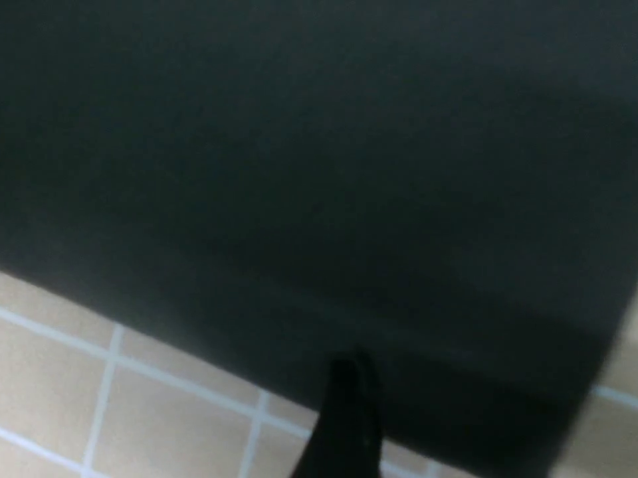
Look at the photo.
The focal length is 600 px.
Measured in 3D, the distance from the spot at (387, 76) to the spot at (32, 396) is 13.9 cm.
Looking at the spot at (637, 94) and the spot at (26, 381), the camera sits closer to the spot at (637, 94).
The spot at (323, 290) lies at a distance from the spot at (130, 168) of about 5.7 cm.
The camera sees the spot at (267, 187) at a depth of 14.3 cm.
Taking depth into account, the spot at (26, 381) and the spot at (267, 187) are 10.1 cm apart.
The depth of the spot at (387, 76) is 14.0 cm.
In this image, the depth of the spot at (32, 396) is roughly 18.0 cm.
